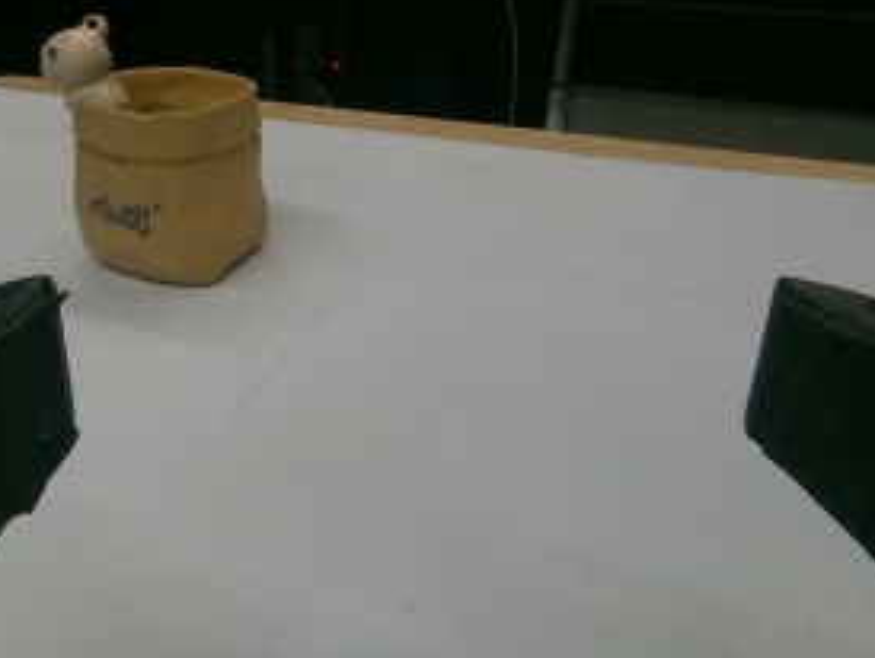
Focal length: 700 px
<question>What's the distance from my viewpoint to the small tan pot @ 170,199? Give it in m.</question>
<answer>Approx. 0.278 m</answer>
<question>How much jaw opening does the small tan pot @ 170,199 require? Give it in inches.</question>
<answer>Approx. 3.0 in</answer>
